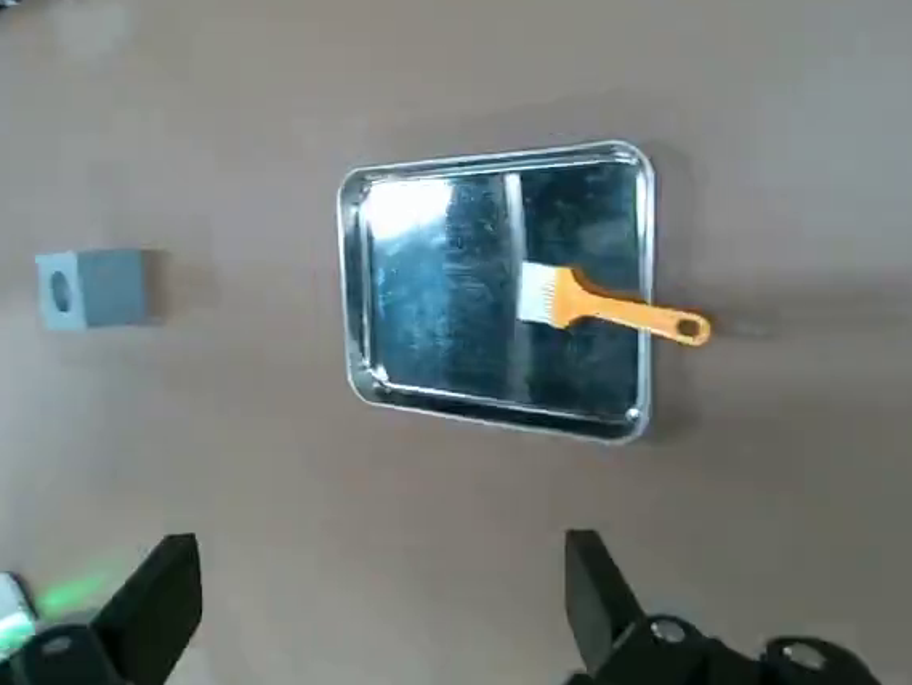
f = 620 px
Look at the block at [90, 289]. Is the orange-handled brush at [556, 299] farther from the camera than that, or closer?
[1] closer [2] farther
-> 1
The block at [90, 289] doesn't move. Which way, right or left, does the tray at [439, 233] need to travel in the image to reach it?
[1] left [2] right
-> 1
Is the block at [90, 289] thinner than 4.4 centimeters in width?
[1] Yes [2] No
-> 2
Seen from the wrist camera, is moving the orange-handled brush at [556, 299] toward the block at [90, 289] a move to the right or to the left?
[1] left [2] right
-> 1
